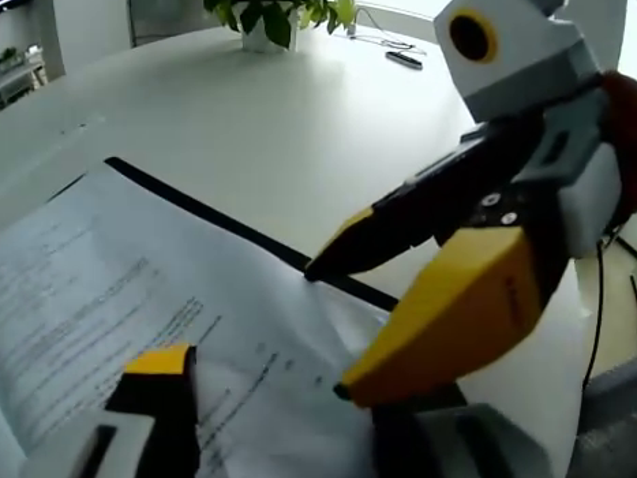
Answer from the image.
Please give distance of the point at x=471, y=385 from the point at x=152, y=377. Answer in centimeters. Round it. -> The distance is about 15 cm.
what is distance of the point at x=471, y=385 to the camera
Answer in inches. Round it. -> The camera is 5 in from the point at x=471, y=385.
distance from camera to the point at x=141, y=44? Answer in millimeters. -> Approximately 2268 mm.
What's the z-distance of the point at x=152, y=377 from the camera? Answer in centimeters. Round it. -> It's 7 cm away.
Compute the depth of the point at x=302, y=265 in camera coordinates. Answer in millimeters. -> That's 169 mm.
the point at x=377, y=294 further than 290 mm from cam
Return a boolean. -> false
